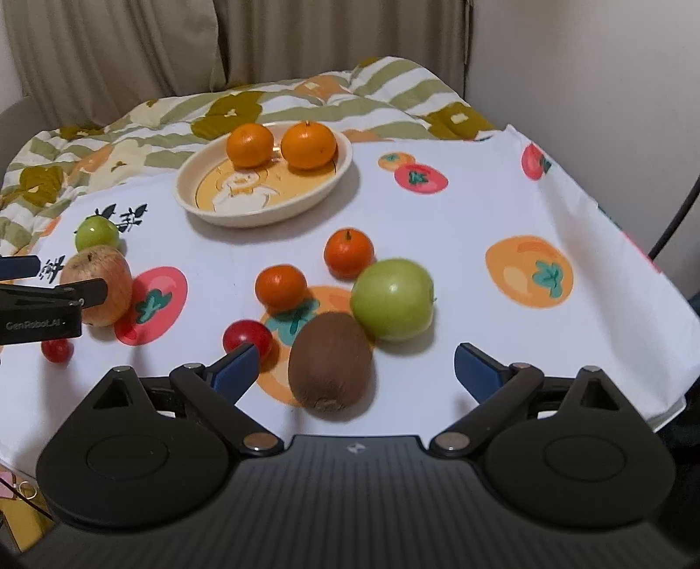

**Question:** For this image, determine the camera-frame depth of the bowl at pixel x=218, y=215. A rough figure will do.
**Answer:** 0.26 m.

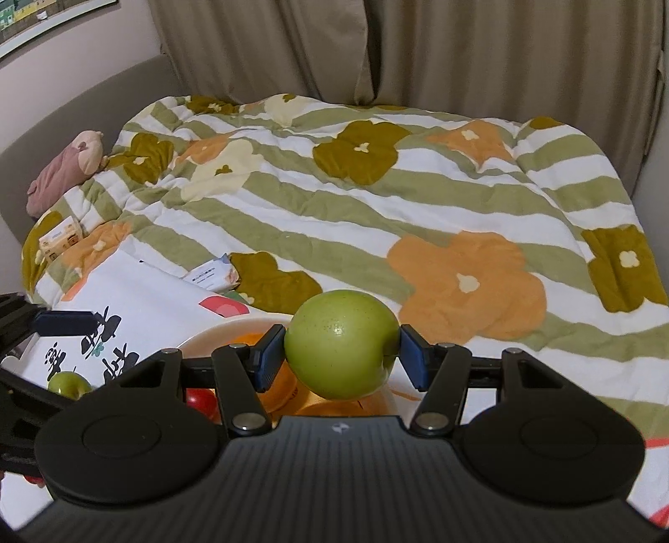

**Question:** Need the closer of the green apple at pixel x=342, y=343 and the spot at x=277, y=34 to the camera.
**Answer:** The green apple at pixel x=342, y=343.

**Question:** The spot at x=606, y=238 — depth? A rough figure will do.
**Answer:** 0.49 m.

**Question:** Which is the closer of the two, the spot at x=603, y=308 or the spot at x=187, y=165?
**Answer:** The spot at x=603, y=308.

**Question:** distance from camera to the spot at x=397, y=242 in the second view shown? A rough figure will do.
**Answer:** 0.56 m.

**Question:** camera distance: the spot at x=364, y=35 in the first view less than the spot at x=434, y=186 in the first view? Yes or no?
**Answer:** No.

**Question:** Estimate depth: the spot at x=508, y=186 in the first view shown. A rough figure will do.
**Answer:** 0.34 m.

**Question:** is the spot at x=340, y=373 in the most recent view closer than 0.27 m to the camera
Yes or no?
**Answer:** Yes.

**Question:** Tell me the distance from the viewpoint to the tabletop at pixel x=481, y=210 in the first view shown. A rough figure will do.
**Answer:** 0.31 m.

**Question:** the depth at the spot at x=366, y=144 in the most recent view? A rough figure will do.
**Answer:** 0.78 m.

